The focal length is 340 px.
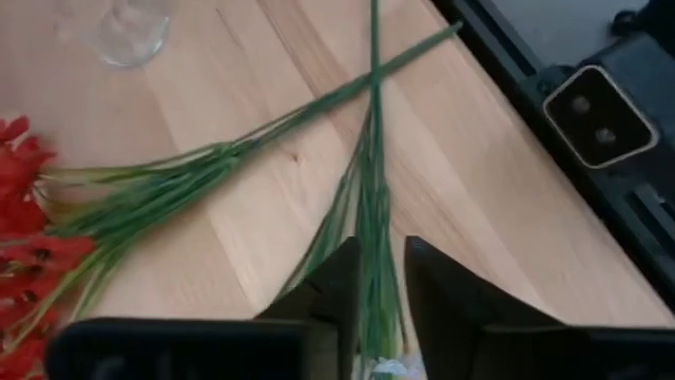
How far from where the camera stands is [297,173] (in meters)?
0.209

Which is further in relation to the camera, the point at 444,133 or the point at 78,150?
the point at 78,150

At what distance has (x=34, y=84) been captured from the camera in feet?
0.818

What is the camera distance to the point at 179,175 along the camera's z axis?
20.0cm

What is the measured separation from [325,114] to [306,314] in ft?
0.554

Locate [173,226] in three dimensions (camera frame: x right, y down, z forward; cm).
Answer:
(-10.5, 2.1, 21.4)

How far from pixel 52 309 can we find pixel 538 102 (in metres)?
0.305

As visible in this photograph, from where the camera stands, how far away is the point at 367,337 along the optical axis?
0.182 metres

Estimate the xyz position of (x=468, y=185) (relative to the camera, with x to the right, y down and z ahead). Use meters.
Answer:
(0.073, -0.005, 0.195)

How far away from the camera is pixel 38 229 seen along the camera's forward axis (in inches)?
7.64

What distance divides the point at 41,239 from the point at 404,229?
0.189 meters

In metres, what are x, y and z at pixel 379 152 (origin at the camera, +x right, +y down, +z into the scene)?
(0.023, -0.024, 0.201)

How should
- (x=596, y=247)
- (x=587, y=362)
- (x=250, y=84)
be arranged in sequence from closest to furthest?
1. (x=587, y=362)
2. (x=596, y=247)
3. (x=250, y=84)

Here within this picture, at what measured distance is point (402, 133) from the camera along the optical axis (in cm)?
20.5

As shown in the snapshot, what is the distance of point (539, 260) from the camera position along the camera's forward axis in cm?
18.2

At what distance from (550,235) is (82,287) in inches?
10.80

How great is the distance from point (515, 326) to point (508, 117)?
0.175m

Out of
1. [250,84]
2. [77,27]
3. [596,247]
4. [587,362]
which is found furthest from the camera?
[77,27]

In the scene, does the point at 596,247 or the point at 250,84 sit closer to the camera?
the point at 596,247

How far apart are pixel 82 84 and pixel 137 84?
4.4 centimetres

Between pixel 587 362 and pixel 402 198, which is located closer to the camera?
pixel 587 362

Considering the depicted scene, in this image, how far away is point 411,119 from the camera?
20.6cm

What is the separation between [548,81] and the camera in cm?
19.2
